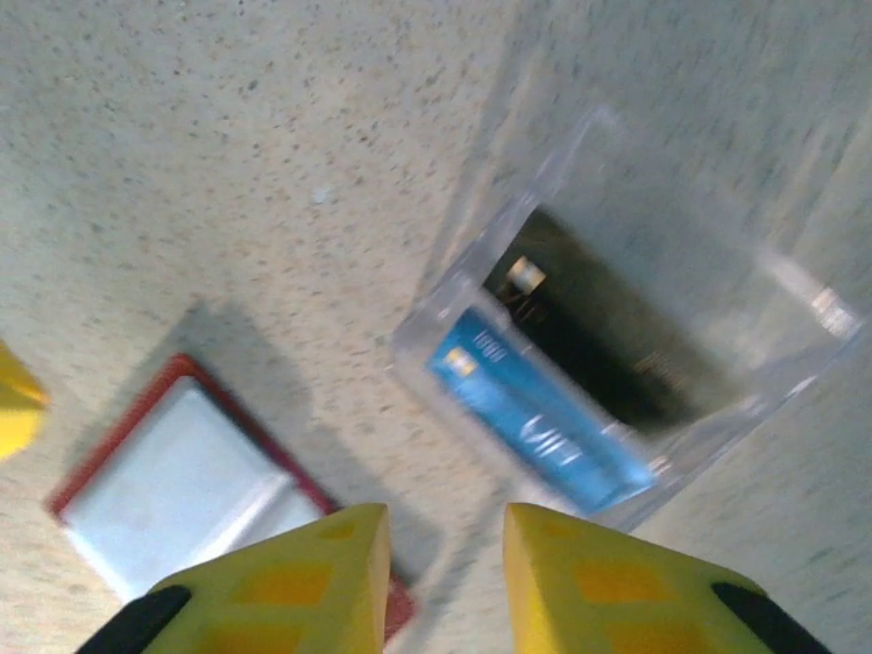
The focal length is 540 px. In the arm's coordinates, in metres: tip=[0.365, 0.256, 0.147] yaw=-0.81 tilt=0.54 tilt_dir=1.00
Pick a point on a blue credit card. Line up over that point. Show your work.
Blue credit card: pixel (545, 416)
Going straight down, the gripper lands at: (489, 434)
Offset right in the picture ~ 0.022 m
Offset up in the picture ~ 0.011 m
Picture right, in the arm's axes = (cos(yaw), sin(yaw)) = (cos(-0.81), sin(-0.81)) = (0.689, -0.724)
Picture up, in the arm's axes = (-sin(yaw), cos(yaw)) = (0.724, 0.689)
Move = offset right * picture right + offset up * picture up = 0.022 * (0.689, -0.724) + 0.011 * (0.724, 0.689) = (0.023, -0.008) m
Target = tip + move = (0.365, 0.256) + (0.023, -0.008) = (0.388, 0.248) m
Length of the move = sqrt(0.023**2 + (-0.008)**2) = 0.024 m
Lined up to begin with (within 0.02 m)? 0.024 >= 0.02, so no
